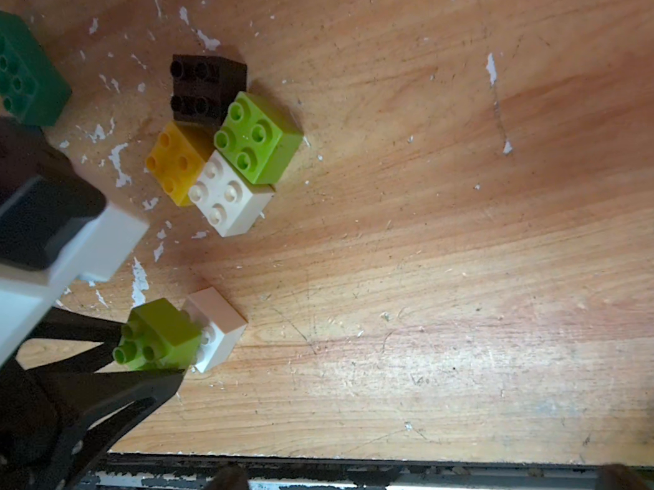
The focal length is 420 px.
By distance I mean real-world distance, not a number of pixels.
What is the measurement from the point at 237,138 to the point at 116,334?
11.9 cm

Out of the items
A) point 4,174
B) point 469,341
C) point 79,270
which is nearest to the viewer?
point 4,174

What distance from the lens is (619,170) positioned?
15.4 centimetres

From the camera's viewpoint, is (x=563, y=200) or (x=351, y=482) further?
(x=351, y=482)

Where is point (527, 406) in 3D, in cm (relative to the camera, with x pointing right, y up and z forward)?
(9.8, -7.4, 18.9)

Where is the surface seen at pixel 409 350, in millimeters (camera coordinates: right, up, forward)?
(45, -52, 218)

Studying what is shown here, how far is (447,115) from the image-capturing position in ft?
0.621

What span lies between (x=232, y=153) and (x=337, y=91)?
0.062m

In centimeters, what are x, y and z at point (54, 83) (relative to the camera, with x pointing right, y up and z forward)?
(-16.4, 9.4, 31.0)

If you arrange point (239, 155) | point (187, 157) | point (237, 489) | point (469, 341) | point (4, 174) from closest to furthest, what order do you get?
1. point (237, 489)
2. point (4, 174)
3. point (469, 341)
4. point (239, 155)
5. point (187, 157)

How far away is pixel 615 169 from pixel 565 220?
28mm

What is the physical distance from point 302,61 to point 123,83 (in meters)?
0.126

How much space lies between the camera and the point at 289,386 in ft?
0.862

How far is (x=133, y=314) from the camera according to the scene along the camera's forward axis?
253mm

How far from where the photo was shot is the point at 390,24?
197 mm

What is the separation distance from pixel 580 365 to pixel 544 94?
4.57 inches

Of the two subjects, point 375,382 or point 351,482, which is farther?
point 351,482

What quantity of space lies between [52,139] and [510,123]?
0.991 ft

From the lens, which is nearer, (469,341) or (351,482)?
(469,341)

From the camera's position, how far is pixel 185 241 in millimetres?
287

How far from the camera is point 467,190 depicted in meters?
0.189

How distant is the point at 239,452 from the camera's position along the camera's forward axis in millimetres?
293

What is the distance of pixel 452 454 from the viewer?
8.44 inches
